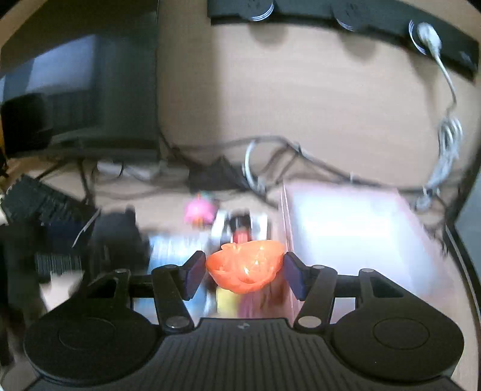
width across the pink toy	1.8 inches
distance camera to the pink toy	12.5 inches
